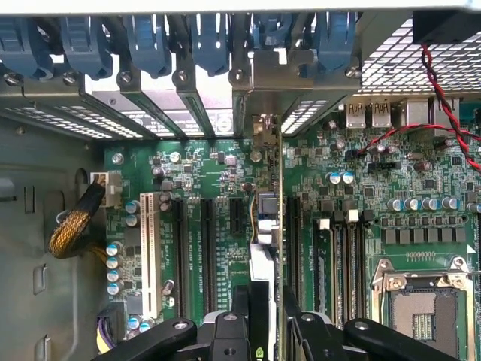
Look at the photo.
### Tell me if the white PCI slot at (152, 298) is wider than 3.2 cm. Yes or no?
No.

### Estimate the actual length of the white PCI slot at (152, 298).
8.5 cm.

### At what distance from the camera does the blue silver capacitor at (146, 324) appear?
20.8 cm.

